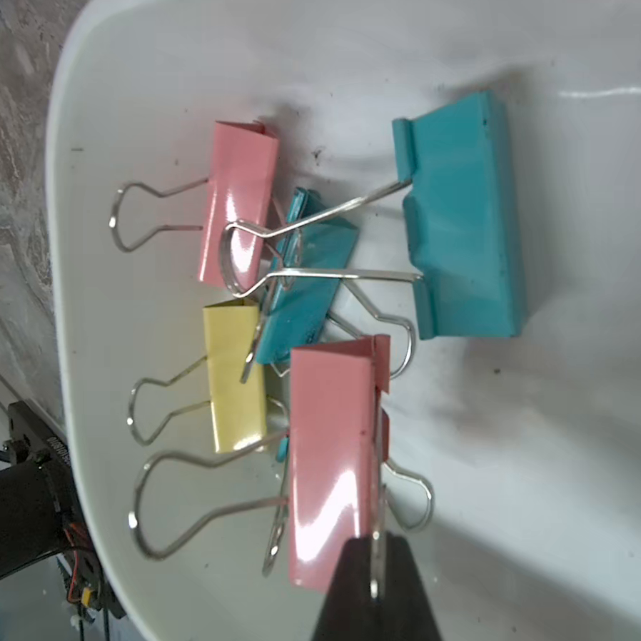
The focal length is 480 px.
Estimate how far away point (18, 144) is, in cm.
33.4
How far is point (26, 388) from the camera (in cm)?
38.9
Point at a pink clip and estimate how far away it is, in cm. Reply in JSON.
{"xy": [347, 503], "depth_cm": 9.5}
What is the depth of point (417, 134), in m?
0.11
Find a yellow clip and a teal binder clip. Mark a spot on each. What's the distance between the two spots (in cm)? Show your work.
Yellow clip: at (228, 319), depth: about 16.4 cm
Teal binder clip: at (452, 146), depth: about 10.5 cm
Difference across the image: about 7.8 cm
Depth difference = 16.4 - 10.5 = 5.9 cm
Straight-line distance = sqrt(difference across the image^2 + depth difference^2) = sqrt(7.8^2 + 5.9^2) = 9.8 cm
